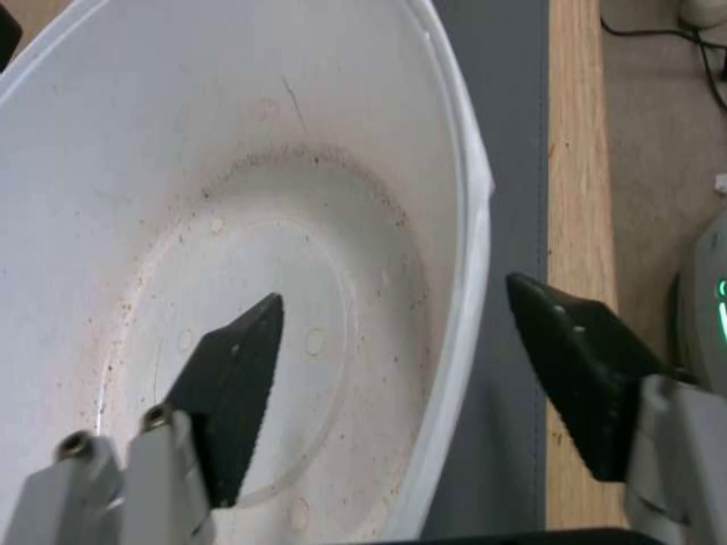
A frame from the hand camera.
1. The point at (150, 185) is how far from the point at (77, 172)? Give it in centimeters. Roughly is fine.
3
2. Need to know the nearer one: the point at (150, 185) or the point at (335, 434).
point at (335, 434)
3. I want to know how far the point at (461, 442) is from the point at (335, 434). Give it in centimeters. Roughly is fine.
6
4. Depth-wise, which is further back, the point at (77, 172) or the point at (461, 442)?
point at (77, 172)
